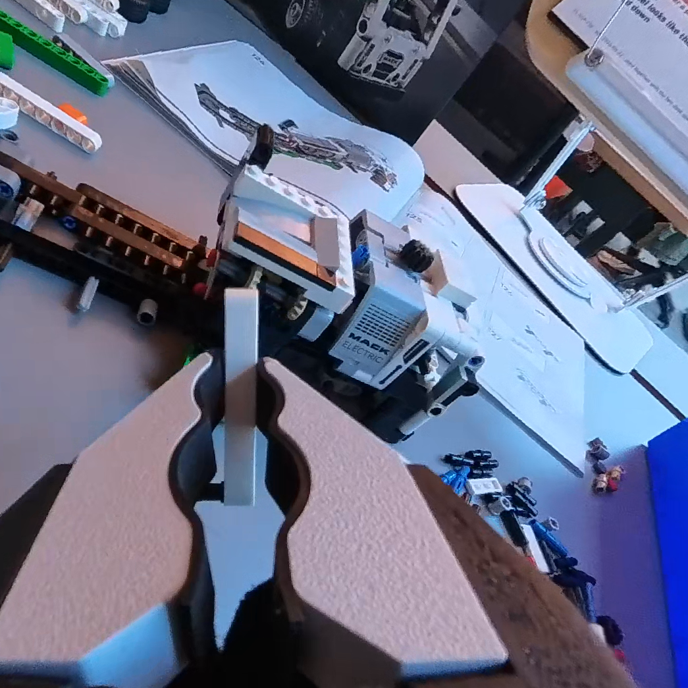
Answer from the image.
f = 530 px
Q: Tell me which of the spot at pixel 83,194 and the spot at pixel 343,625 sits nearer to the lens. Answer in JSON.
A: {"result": "spot at pixel 343,625"}
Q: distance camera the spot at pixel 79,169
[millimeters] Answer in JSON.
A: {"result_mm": 247}
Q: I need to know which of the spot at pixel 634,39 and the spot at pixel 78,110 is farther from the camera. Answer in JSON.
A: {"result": "spot at pixel 634,39"}
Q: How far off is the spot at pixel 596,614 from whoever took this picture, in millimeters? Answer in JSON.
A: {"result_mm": 273}
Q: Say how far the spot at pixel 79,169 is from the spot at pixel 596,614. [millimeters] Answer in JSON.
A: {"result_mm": 332}
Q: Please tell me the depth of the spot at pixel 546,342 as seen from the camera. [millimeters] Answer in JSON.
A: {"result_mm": 445}
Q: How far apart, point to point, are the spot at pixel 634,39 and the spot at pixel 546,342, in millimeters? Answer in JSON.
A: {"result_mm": 214}
